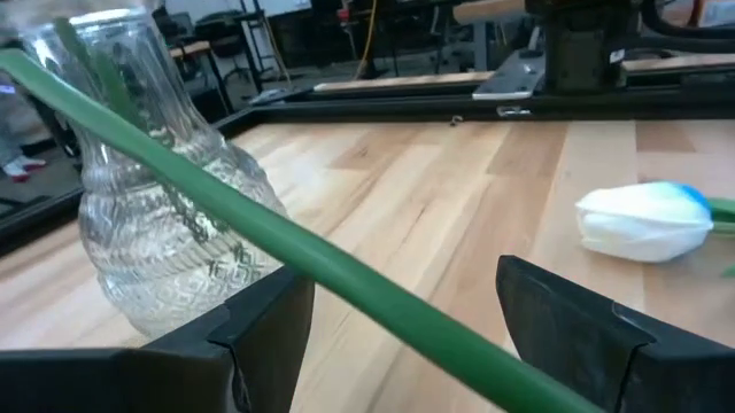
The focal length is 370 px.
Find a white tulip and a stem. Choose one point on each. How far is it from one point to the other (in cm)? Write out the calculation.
White tulip: pixel (643, 221), depth ≈ 14.4 cm
Stem: pixel (391, 303), depth ≈ 4.8 cm
Difference across the image ≈ 10.4 cm
Depth difference = 14.4 - 4.8 = 9.6 cm
Straight-line distance = √(difference across the image² + depth difference²) = √(10.4² + 9.6²) = 14.2 cm
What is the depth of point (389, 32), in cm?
407.0
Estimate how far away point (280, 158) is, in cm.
35.6
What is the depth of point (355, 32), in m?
4.099
